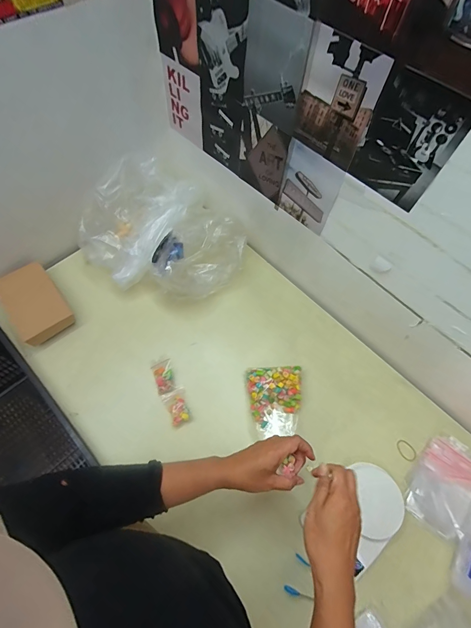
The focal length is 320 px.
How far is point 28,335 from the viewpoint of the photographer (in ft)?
2.245

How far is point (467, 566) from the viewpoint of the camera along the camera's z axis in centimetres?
56.4

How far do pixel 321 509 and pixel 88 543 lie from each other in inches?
10.48

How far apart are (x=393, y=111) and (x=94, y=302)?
700 millimetres

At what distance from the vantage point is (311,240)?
0.684 meters

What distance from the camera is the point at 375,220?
54.2cm

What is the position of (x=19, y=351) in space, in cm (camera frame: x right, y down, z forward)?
(-47.7, 8.2, 70.6)

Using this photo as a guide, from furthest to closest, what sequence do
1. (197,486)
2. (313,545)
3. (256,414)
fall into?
(256,414), (197,486), (313,545)

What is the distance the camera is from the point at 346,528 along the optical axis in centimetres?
38.0

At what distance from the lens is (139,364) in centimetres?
73.3

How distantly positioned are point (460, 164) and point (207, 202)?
1.838 ft

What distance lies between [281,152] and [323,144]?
10.0 centimetres

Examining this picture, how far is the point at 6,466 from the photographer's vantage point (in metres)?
0.854

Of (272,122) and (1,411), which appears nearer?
(272,122)

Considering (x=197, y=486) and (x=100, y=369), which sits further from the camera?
(x=100, y=369)

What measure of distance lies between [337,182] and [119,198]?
537 mm

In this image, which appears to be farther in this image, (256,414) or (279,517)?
(256,414)

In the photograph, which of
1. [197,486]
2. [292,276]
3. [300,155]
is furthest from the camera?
[292,276]

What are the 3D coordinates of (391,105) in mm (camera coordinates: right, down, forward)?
(201, -269, 411)

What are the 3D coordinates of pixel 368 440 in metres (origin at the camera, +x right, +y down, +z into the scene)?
(0.281, 0.268, 0.676)

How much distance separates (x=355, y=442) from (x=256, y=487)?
308 mm

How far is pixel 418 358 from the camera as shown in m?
0.688

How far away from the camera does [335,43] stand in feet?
1.359
